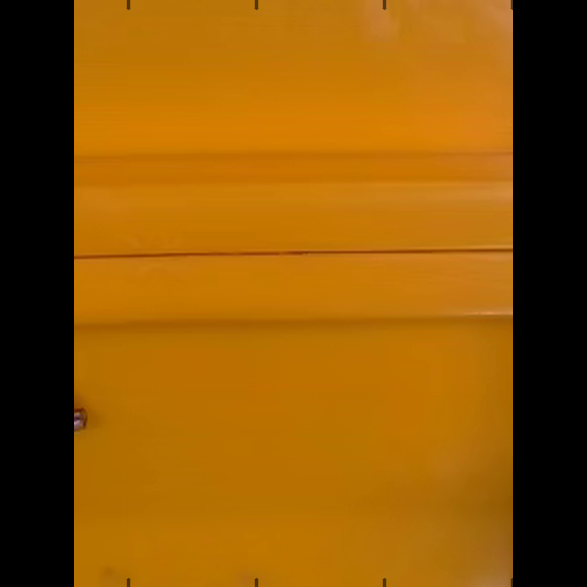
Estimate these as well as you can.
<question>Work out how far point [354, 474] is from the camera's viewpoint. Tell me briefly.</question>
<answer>It's about 25.3 cm away.</answer>
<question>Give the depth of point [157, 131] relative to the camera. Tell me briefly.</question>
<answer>It's 22.4 cm away.</answer>
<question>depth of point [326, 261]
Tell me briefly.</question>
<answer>Maybe 17.3 cm.</answer>
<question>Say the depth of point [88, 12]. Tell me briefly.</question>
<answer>About 21.6 cm from the camera.</answer>
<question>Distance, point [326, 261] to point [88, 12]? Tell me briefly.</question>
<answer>Straight line: 10.4 cm.</answer>
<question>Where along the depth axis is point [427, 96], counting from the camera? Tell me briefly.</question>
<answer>Roughly 23.4 cm.</answer>
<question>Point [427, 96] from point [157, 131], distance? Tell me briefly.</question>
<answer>7.8 cm or so.</answer>
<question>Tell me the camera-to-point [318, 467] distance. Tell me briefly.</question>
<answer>Depth: 25.0 cm.</answer>
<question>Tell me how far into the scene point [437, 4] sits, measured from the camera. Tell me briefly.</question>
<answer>Point [437, 4] sits about 22.9 cm away.</answer>
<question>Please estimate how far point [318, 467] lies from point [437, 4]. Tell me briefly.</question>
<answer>Around 14.2 cm, point to point.</answer>
